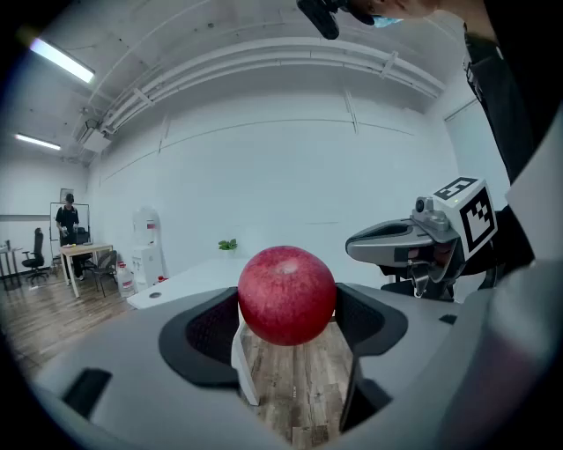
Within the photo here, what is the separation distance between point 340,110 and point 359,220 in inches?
49.76

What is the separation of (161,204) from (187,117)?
1254 mm

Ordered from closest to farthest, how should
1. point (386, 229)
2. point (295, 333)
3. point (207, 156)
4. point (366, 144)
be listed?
point (295, 333), point (386, 229), point (366, 144), point (207, 156)

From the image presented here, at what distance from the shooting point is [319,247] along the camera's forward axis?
120.3 centimetres

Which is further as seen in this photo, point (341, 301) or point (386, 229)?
point (386, 229)

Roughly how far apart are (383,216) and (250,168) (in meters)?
1.432

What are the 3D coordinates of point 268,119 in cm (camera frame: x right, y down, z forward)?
(-14.7, -115.1, 121.3)

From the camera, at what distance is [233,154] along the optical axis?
49.59 inches

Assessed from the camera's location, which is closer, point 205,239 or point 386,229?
point 386,229

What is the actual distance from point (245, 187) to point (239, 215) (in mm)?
285

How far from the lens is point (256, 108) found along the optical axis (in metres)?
1.220

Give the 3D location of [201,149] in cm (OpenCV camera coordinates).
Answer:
(-94.0, -88.5, 129.2)

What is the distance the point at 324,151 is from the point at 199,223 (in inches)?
59.38

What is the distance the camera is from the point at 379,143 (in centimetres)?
112.8

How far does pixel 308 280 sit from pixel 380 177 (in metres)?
1.565

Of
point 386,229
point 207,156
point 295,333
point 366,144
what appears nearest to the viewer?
point 295,333

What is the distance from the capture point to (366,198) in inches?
45.73

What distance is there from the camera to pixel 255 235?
1.256m

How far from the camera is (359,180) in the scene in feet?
3.814

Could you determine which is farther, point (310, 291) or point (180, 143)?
point (180, 143)

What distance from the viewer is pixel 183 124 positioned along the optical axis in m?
1.309

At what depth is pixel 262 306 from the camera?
0.065 m

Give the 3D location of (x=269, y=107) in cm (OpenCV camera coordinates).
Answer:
(-14.4, -132.9, 120.7)
